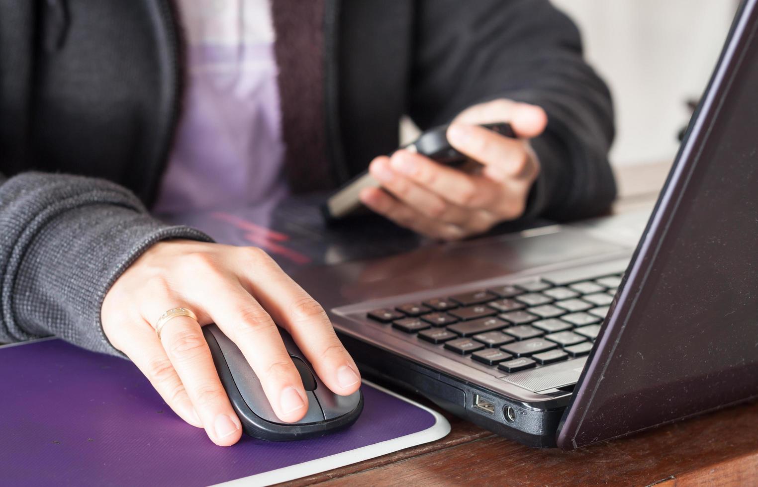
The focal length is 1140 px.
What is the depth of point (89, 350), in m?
0.687
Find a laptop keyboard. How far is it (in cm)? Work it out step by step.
Position in the image: (511, 322)
Edge pixels: (374, 322), (606, 313)
Size in pixels = sqrt((606 - 374)**2 + (322 - 313)**2) = 232 px
Physical size ~ 13.8 cm
Depth = focal length * physical size / size in pixels = 1140 * 13.8 / 232 = 67.8 cm
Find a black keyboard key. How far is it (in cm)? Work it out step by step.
Position in the image: (477, 326)
Edge pixels: (447, 329), (506, 323)
Size in pixels = sqrt((506 - 447)**2 + (329 - 323)**2) = 59 px
Physical size ~ 3.5 cm
Depth = focal length * physical size / size in pixels = 1140 * 3.5 / 59 = 67.6 cm
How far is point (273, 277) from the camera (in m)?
0.643
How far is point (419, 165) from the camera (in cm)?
86.8
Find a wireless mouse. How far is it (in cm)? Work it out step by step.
Position in the image: (258, 404)
Edge pixels: (213, 362), (348, 426)
Size in pixels = sqrt((348 - 213)**2 + (426 - 362)**2) = 149 px
Physical size ~ 7.7 cm
Depth = focal length * physical size / size in pixels = 1140 * 7.7 / 149 = 58.9 cm
